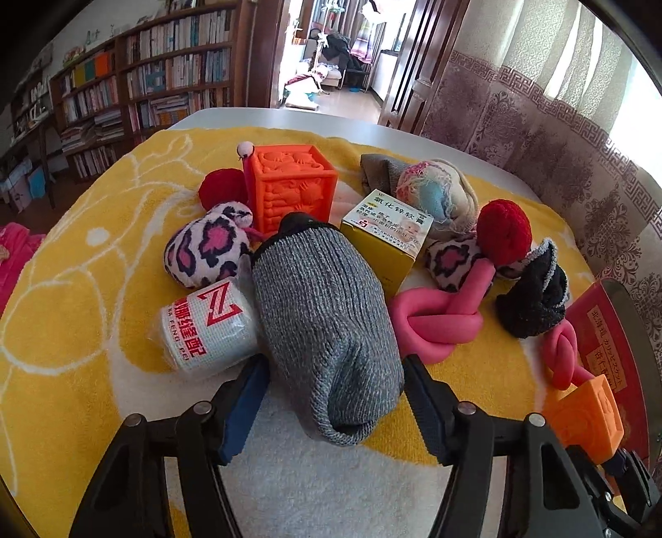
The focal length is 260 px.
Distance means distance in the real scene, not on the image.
Find the distance between the point at column 303, row 304 and the point at column 507, row 164. Roughly is fine. Tell me briefly.
~66 centimetres
Find the distance between the point at column 193, row 368 and the point at column 498, row 356. Roughly is fine. Tell me briefly.
~18 centimetres
Find the distance between the point at column 269, row 359 and the point at column 197, row 352. Roughly is fine. Tell me briefly.
~3 centimetres
Of the two, the point at column 498, row 356 and the point at column 303, row 304, which is closest to the camera? Tell me briefly.
The point at column 303, row 304, I think.
Estimate the camera's range to the point at column 193, row 368. Roughly is fine. Tell me briefly.
Maybe 9 centimetres.
How far off is the point at column 507, row 164 from whoever took this picture? Roughly is fine. Tell me briefly.
It's roughly 47 centimetres from the lens.
Is the point at column 467, row 469 nearer than 2 centimetres to the camera or not?
Nope.
